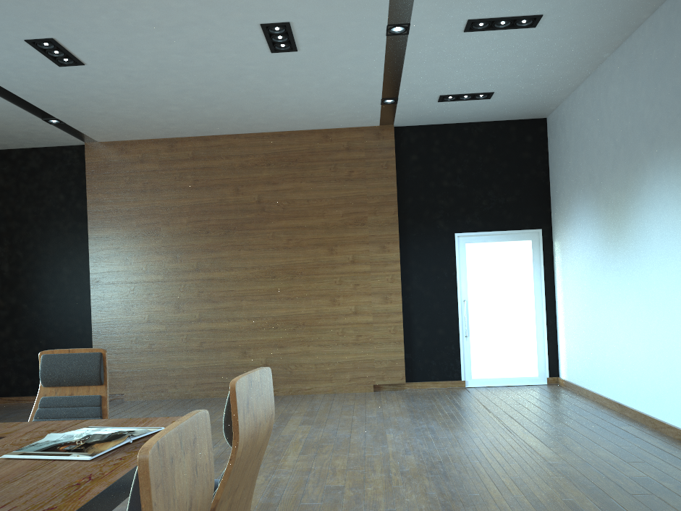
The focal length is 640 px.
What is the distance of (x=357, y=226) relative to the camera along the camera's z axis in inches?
355

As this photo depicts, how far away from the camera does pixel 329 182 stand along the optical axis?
9.07 metres

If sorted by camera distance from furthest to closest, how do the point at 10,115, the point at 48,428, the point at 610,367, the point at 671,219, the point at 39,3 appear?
the point at 10,115 > the point at 610,367 > the point at 671,219 > the point at 39,3 > the point at 48,428

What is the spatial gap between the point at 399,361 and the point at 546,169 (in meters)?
3.38

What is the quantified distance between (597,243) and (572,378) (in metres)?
2.02

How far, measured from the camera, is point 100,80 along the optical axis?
677 centimetres

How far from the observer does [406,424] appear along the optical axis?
6550mm

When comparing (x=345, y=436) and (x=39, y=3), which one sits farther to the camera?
(x=345, y=436)

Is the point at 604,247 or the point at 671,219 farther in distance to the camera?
the point at 604,247

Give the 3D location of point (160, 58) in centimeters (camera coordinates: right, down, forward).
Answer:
(-173, -189, 624)

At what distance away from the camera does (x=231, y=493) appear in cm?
195

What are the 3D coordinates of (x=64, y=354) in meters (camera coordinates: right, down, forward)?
(-1.55, 0.56, 3.57)

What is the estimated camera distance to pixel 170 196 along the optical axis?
30.0 ft

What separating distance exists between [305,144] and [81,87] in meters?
3.16

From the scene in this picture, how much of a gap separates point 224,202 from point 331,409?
11.0ft

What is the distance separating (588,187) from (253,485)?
20.9ft

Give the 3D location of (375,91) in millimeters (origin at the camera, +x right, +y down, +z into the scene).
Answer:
(403, -1902, 7570)

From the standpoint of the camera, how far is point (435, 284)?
355 inches

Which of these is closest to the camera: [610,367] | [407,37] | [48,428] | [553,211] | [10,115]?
[48,428]

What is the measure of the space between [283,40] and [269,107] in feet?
6.72

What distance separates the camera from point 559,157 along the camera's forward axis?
28.2 ft

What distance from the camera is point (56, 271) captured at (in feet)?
30.3
